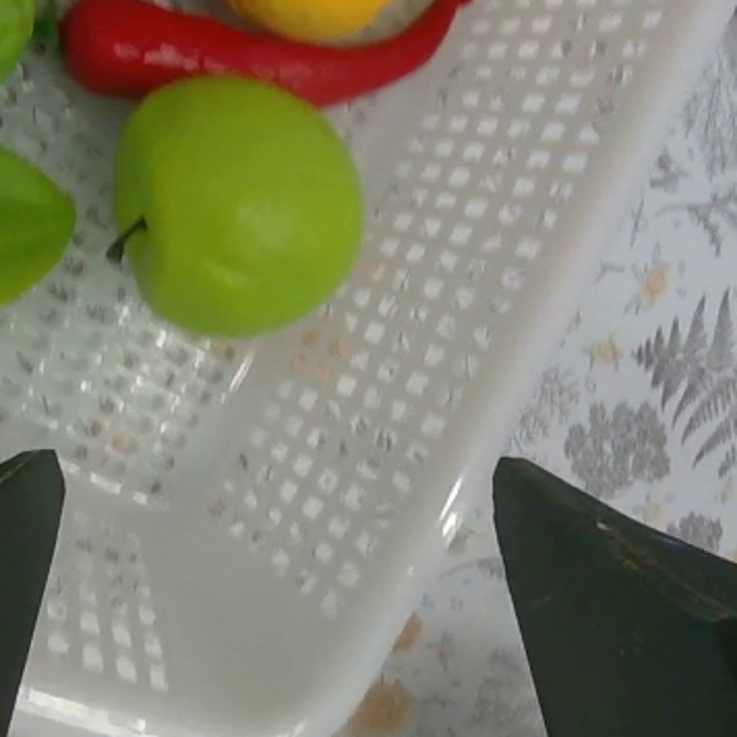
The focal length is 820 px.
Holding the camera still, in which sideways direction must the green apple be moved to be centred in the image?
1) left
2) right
2
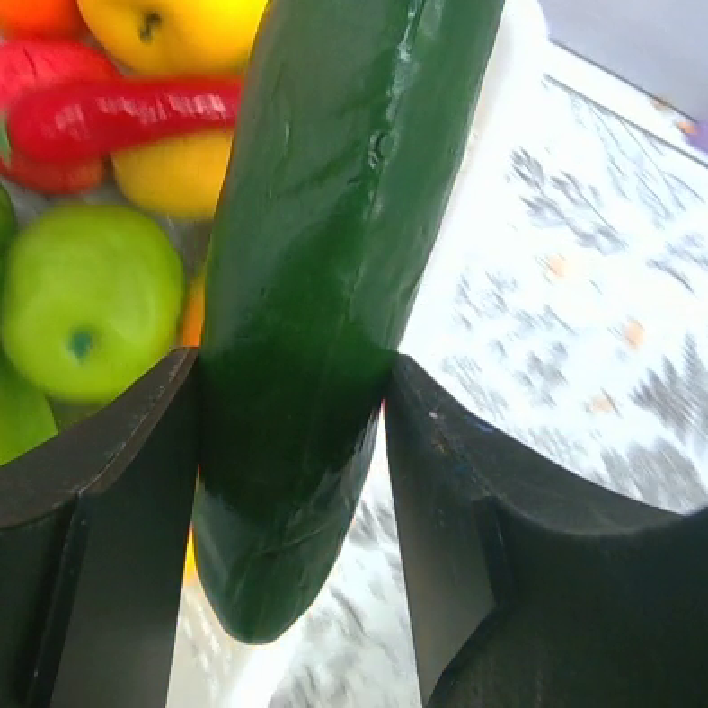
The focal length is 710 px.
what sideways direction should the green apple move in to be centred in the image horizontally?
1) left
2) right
2
